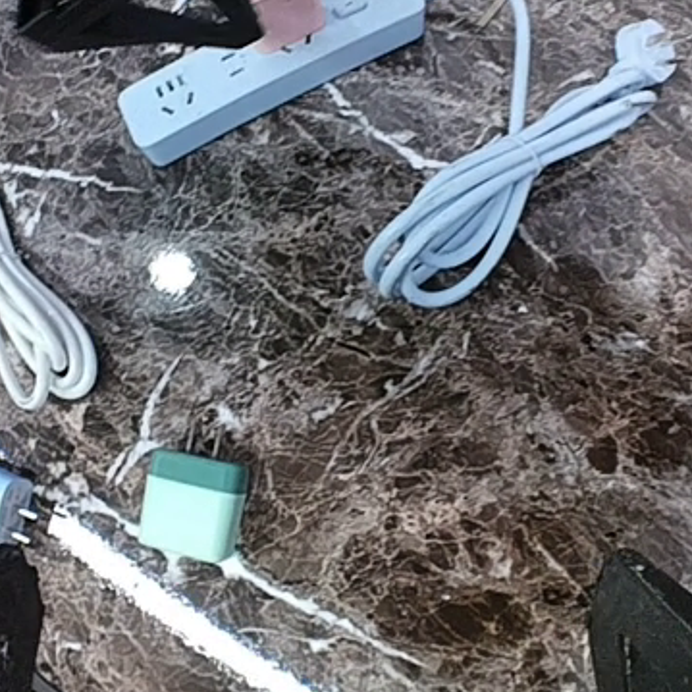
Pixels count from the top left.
Q1. In normalised coordinates running from -1 at the left edge to +1 at the right edge, is the power strip at (214, 89)'s horizontal coordinate negative or positive?
A1. negative

Q2. Shifting the gripper to the camera's left: is that moving closer to the power strip at (214, 89)?
A2. yes

